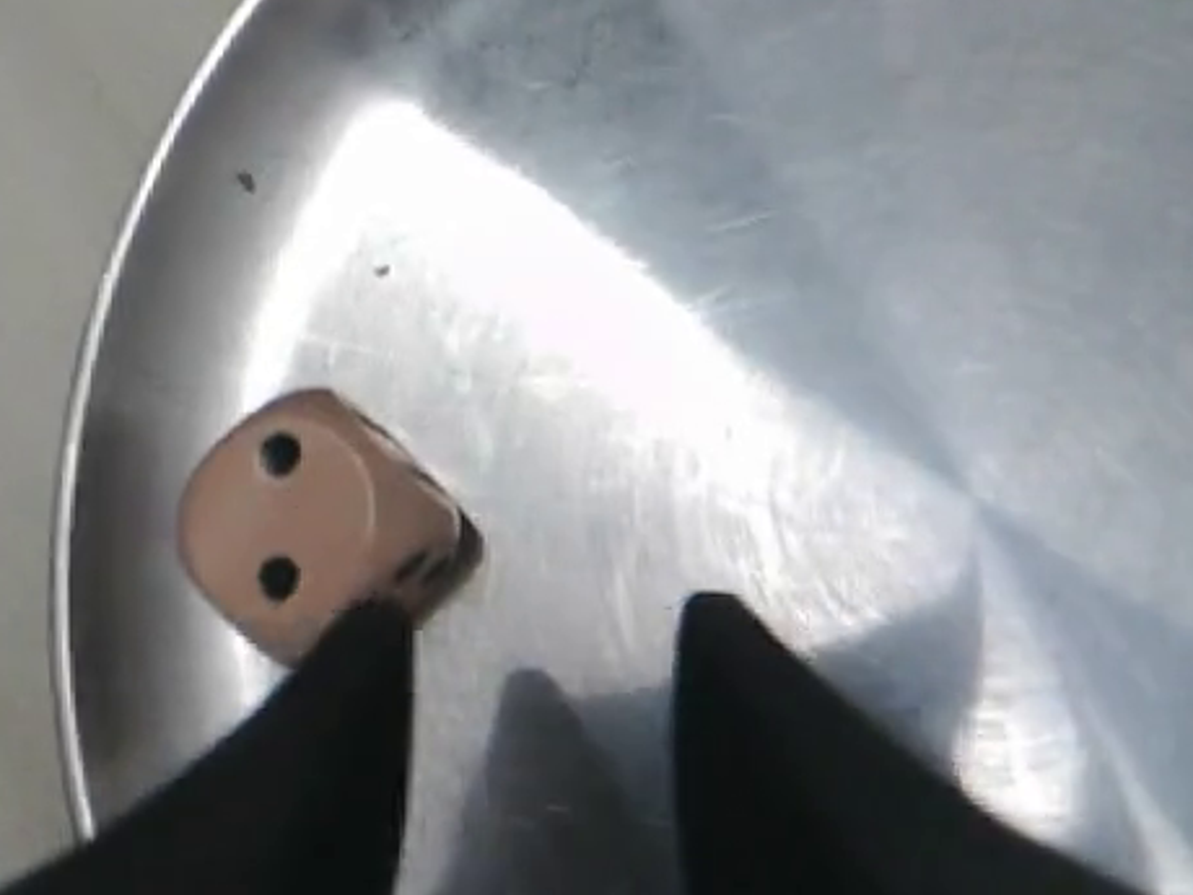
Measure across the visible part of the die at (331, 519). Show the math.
Real span ≈ 3.3 cm
Edges: (230, 621), (402, 449)
Apparent span = √((402 − 230)² + (621 − 449)²) = 243 px
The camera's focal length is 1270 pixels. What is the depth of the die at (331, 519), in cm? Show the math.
Depth = focal length × real span ÷ apparent span = 1270 × 3.3 ÷ 243 = 17.2 cm
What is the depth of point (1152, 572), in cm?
16.4
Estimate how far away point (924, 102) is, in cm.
18.4
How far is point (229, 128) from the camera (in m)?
0.198
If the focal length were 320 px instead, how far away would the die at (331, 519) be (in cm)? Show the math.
Depth = focal length × real span ÷ apparent span = 320 × 3.3 ÷ 243 = 4.3 cm
